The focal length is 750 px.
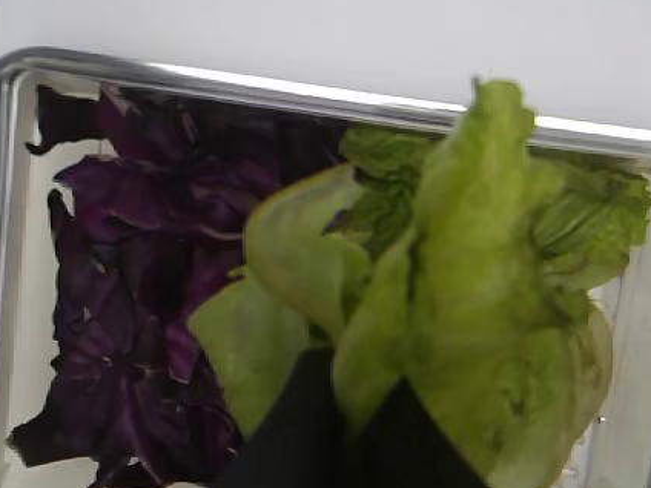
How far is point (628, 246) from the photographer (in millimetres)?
220

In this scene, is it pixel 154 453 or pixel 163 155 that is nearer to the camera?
pixel 163 155

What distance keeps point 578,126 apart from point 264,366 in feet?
0.417

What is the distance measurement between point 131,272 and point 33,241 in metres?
0.036

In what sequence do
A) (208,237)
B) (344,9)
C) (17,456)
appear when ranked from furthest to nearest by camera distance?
1. (17,456)
2. (344,9)
3. (208,237)

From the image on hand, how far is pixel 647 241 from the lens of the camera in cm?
22.9

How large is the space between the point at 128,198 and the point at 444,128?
0.095 m

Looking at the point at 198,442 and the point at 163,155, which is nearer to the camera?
the point at 163,155

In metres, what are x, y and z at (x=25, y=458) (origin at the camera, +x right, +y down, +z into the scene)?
(-0.095, 0.067, 0.246)

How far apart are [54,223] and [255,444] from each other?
0.558ft

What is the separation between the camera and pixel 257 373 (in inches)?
4.77

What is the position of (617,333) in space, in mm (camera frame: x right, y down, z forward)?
(92, 28, 236)

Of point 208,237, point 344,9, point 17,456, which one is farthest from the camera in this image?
point 17,456

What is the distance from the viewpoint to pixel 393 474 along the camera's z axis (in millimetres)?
83

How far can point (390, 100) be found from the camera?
21.6 centimetres

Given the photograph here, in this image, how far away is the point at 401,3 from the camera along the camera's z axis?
0.234m

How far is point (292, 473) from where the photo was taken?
0.273ft

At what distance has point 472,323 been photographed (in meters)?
0.115

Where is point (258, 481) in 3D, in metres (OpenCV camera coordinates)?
(-0.007, 0.025, 0.082)

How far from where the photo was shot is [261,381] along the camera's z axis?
121 mm

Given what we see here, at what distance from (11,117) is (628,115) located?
18.3cm

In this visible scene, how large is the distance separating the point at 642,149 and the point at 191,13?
5.77 inches

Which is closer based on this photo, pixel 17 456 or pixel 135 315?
pixel 135 315
